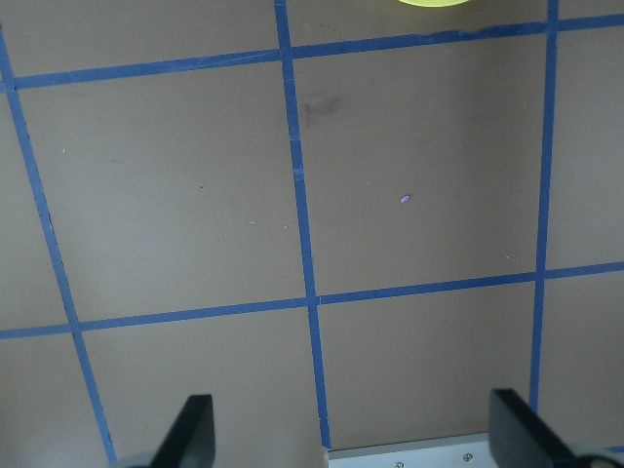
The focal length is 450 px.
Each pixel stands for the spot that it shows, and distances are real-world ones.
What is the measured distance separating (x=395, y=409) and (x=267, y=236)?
0.817 ft

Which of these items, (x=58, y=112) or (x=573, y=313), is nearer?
(x=58, y=112)

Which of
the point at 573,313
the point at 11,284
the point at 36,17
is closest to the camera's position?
the point at 36,17

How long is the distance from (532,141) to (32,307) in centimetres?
51.8

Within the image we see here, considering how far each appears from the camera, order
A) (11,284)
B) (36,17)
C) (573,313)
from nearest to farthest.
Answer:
1. (36,17)
2. (11,284)
3. (573,313)

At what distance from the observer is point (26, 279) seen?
44.5 centimetres

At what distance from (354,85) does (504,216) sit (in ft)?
0.646

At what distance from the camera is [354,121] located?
0.414 metres

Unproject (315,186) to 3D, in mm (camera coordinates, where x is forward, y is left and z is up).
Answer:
(431, 0, 45)

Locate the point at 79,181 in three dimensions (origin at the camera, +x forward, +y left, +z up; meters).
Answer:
(0.420, 0.220, 0.048)

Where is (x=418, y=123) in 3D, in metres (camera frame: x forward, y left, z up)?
(0.417, -0.095, 0.102)

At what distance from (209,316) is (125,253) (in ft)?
0.340

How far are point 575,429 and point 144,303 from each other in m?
0.511

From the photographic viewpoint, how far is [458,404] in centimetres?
51.1

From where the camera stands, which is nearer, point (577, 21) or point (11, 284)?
point (577, 21)

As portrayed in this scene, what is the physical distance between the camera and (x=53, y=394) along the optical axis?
1.593ft

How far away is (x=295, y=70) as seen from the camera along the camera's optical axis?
1.311 feet

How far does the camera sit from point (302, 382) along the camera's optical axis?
0.494 m

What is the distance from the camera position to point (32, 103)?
398 mm

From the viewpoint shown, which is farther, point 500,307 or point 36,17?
point 500,307

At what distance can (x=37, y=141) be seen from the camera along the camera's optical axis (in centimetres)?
40.8

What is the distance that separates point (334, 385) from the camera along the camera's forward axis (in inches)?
19.56

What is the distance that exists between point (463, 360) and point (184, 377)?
0.997ft
